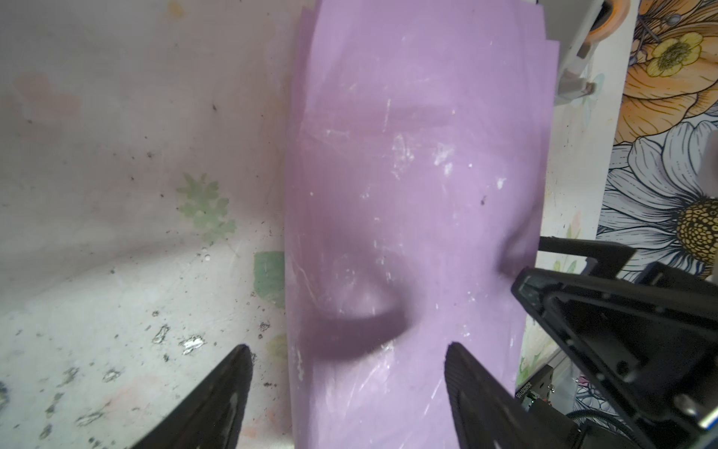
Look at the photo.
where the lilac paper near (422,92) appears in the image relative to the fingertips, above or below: above
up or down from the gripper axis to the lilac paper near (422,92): up
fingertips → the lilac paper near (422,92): 4in
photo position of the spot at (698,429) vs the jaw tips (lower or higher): lower
